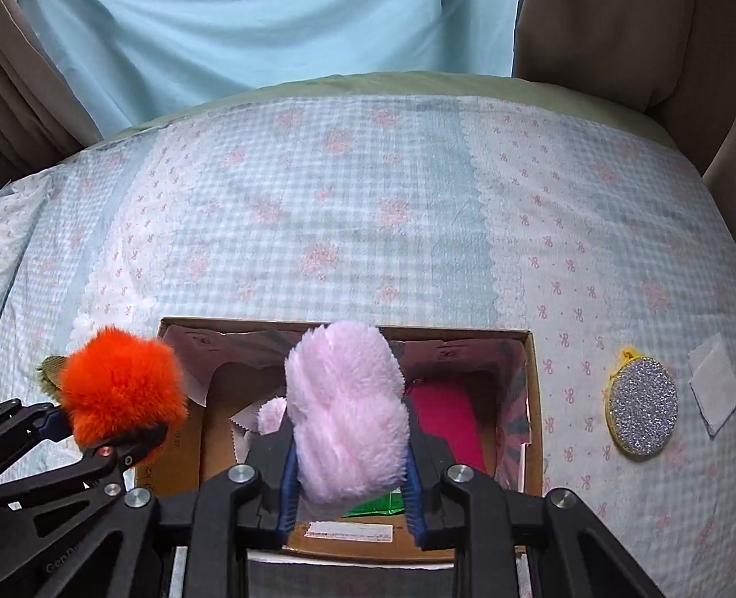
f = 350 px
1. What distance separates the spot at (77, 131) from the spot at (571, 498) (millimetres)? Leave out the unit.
1202
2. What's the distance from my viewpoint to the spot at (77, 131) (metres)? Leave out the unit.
0.656
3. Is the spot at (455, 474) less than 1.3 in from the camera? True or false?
False.
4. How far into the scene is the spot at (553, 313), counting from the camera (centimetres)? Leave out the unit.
34.4
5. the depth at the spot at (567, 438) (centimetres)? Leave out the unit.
28.8
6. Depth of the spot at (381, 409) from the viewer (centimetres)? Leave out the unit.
9.1
